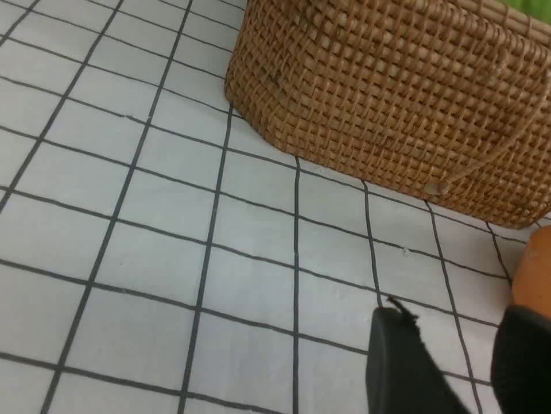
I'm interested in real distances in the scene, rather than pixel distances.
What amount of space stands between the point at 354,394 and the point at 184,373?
8.1cm

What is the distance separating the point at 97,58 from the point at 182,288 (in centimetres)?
19.4

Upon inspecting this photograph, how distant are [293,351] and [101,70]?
22.8cm

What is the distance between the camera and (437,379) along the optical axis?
0.293 feet

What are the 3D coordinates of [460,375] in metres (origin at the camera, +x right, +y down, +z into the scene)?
(0.096, 0.088, 0.275)

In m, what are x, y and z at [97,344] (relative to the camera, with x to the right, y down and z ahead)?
(-0.074, 0.057, 0.213)

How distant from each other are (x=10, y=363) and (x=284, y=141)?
0.206 m

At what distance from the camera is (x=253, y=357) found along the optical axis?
23.6cm

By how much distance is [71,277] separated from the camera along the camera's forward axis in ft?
0.756

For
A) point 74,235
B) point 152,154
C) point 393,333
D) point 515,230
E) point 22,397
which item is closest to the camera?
point 393,333

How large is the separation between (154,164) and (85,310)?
0.352ft

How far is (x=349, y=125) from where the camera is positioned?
316 mm

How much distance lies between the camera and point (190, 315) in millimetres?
239

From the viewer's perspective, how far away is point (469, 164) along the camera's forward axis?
1.056 ft

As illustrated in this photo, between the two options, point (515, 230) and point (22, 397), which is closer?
point (22, 397)

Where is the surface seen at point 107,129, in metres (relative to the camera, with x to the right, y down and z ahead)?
(-0.101, -0.047, 0.309)

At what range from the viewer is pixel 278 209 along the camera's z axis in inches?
12.35

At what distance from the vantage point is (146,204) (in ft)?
0.911

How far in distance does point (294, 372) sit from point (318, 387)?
1.3 cm

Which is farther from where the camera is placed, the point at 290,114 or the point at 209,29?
the point at 209,29

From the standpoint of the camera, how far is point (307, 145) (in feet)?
1.098

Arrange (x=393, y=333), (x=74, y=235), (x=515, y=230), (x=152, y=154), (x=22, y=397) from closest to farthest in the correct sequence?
1. (x=393, y=333)
2. (x=22, y=397)
3. (x=74, y=235)
4. (x=152, y=154)
5. (x=515, y=230)

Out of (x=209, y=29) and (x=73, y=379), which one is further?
(x=209, y=29)
